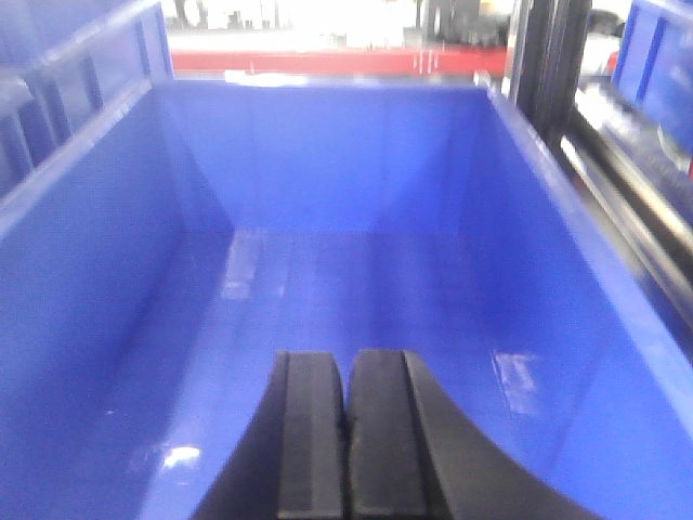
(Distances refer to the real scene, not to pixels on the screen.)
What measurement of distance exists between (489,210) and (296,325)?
200mm

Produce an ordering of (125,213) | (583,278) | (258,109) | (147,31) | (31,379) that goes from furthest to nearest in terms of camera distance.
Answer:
1. (147,31)
2. (258,109)
3. (125,213)
4. (31,379)
5. (583,278)

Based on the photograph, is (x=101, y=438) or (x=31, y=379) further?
(x=101, y=438)

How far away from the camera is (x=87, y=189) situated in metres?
0.392

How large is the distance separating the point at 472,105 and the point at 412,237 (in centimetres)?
15.3

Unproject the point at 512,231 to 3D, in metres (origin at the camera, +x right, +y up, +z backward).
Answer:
(0.129, 0.009, -0.413)

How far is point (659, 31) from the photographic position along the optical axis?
2.721 ft

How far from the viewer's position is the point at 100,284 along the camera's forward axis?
41.0cm

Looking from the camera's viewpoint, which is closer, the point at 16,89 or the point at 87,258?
the point at 87,258

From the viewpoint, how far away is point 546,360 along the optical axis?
341 mm

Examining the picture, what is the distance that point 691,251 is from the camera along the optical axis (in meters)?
0.578

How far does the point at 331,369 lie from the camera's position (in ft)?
0.336

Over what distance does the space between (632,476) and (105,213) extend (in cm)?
38.2

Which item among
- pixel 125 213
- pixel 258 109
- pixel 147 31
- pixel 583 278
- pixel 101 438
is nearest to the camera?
pixel 583 278

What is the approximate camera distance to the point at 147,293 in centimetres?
49.6

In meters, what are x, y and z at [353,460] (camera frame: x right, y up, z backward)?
(0.001, -0.033, -0.081)

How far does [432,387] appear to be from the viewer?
0.320 ft

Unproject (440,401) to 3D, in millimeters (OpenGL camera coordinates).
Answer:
(16, -27, -93)

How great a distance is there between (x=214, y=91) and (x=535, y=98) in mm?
569

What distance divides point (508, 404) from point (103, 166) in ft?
1.170

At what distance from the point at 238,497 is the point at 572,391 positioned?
0.904 feet

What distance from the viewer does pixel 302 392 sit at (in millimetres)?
96
